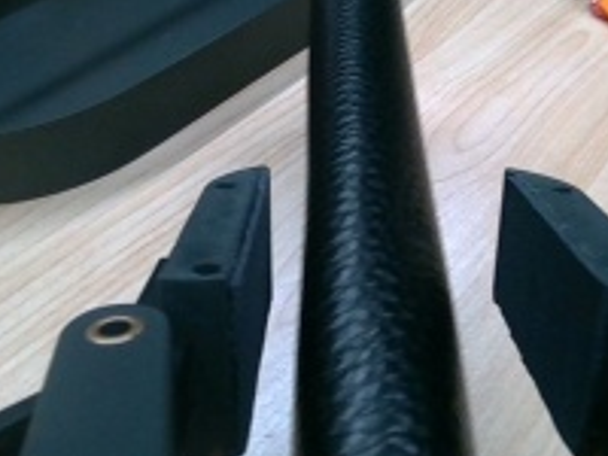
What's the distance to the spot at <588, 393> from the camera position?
7.6 centimeters

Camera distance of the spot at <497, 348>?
18.3 centimeters

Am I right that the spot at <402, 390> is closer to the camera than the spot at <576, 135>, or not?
Yes

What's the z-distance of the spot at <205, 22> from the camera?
31.8 centimeters

